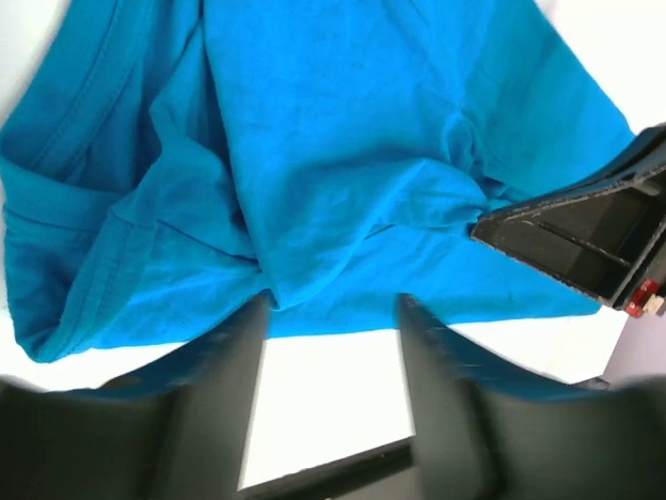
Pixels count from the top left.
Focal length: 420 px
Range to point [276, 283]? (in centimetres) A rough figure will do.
Around 18 centimeters.
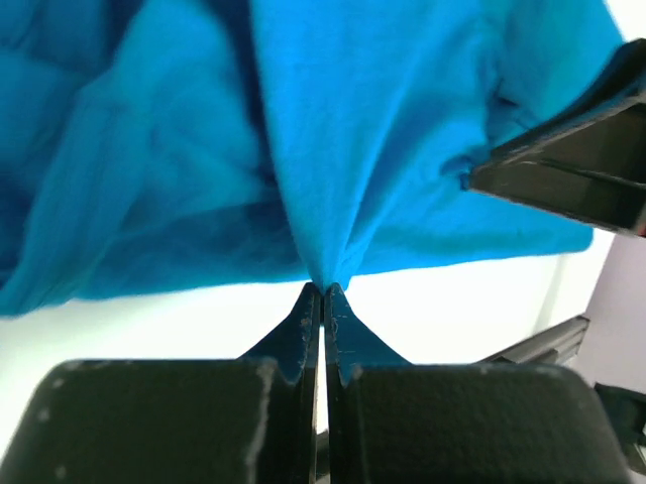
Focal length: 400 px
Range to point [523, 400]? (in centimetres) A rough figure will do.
Around 3 centimeters.
